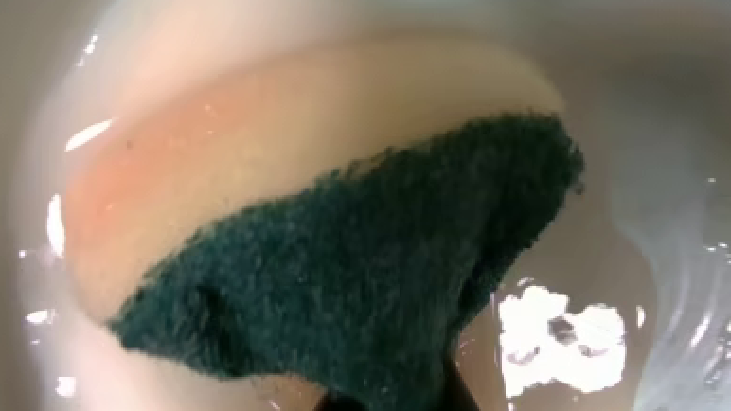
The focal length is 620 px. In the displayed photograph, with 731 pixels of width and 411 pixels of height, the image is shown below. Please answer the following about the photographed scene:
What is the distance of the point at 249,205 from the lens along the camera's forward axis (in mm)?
81

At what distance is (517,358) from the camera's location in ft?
0.34

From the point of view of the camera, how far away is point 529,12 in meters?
0.08

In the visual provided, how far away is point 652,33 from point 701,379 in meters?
0.07

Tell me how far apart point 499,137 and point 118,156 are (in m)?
0.05

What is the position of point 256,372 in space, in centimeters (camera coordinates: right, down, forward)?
(-1.5, 2.4, 9.0)

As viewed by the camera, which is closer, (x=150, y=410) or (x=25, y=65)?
(x=25, y=65)

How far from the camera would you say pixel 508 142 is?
0.283 feet

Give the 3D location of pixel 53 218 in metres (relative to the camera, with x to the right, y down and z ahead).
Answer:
(-0.041, 0.002, 0.083)

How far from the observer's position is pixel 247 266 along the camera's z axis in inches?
3.21

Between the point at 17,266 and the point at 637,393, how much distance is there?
0.336 ft

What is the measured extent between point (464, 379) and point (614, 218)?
36 mm

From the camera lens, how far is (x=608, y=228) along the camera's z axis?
9.8 centimetres

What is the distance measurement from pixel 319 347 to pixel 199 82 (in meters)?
0.04

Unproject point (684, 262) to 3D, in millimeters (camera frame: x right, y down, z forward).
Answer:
(55, 10, 103)

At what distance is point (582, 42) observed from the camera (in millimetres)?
85

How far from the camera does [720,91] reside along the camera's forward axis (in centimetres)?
9.1

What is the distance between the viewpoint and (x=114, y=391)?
9.4cm

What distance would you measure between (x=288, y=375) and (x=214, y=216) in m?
0.03
